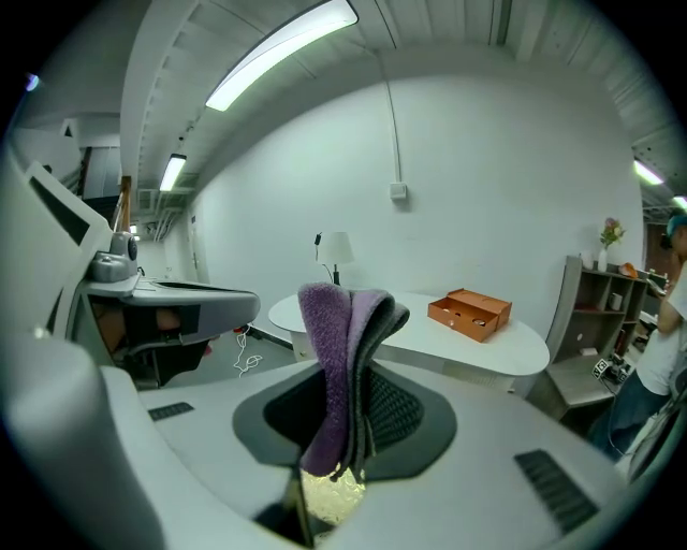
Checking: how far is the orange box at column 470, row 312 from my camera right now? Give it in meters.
That's 0.537 m.
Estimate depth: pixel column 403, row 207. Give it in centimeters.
About 84.1 cm.
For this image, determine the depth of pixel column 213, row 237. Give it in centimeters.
The camera is 210.1 cm from pixel column 213, row 237.
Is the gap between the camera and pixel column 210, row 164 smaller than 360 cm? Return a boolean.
true
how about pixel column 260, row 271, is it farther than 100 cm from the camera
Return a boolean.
true
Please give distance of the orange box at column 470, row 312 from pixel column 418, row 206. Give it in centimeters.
My estimate is 59.7 cm.
